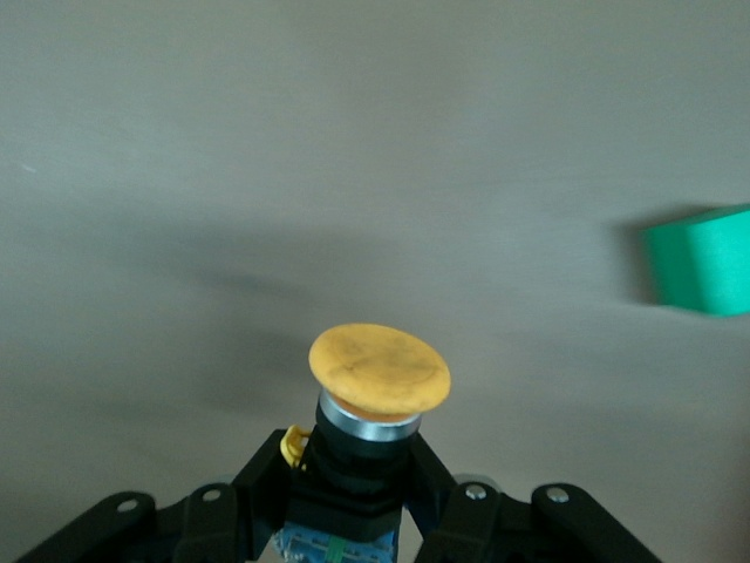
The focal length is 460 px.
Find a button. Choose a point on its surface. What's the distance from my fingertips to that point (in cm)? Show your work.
Where the fingertips would meet: at (347, 448), depth: about 16.4 cm
Button: at (377, 373), depth: about 12.5 cm
Ahead = object depth - fingertip depth = 12.5 - 16.4 = -3.9 cm
Right of the fingertips: about 1.1 cm
Down from the fingertips: about -3.5 cm
Total distance = sqrt(ahead^2 + right^2 + down^2) = sqrt((-3.9)^2 + 1.1^2 + (-3.5)^2) = 5.4 cm
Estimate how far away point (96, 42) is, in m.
0.272
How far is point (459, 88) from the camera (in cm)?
26.3
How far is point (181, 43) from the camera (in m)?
0.269
